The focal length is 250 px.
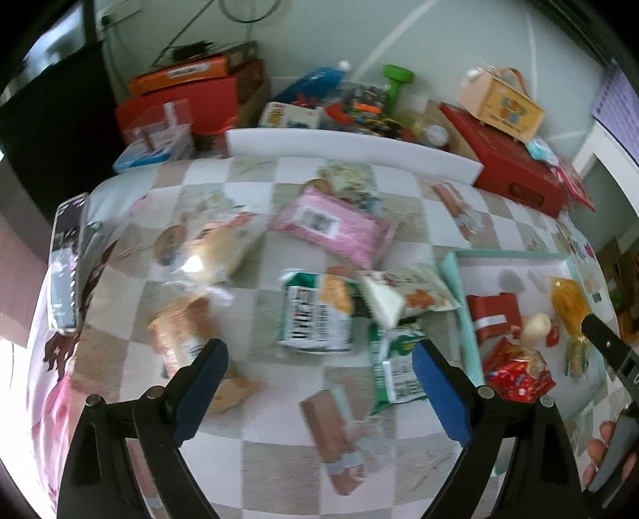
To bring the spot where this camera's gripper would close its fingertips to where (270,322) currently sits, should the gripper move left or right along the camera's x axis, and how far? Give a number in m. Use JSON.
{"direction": "left", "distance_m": 0.041}

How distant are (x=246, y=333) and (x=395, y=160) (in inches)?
12.21

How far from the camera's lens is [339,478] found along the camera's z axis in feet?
0.474

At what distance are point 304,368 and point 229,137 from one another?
0.325 metres

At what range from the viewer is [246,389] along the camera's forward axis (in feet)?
0.525

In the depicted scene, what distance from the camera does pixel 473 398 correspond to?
0.064 m

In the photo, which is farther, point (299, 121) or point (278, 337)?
point (299, 121)

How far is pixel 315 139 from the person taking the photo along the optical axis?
0.309 metres

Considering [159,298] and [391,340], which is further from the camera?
[159,298]

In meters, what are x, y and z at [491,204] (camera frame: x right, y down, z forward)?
(0.274, -0.112, 0.306)

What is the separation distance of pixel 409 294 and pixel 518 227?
0.286 metres

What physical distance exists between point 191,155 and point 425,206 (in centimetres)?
44.2

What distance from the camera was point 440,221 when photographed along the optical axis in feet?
0.908

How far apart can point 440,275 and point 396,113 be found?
479 mm

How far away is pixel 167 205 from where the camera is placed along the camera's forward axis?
257 millimetres

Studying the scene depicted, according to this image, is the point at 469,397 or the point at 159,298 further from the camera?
the point at 159,298

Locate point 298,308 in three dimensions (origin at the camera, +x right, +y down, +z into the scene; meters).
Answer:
(-0.015, 0.026, 0.186)

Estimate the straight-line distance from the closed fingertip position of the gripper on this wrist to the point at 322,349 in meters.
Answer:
0.053

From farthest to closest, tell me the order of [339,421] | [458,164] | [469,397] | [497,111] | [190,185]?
[497,111]
[458,164]
[190,185]
[339,421]
[469,397]

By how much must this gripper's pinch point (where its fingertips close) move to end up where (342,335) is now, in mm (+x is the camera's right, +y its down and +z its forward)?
(18, 11, 50)

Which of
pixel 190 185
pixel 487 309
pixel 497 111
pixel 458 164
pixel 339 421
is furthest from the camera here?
pixel 497 111

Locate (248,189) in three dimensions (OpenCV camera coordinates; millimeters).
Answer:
(-82, -101, 270)

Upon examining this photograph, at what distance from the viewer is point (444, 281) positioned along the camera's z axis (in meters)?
0.237

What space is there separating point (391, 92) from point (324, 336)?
56.2 cm

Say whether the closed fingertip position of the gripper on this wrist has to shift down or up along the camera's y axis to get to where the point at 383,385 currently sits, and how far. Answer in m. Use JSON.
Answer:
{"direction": "down", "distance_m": 0.051}

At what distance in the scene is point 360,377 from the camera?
0.188 meters

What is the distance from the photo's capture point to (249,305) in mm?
211
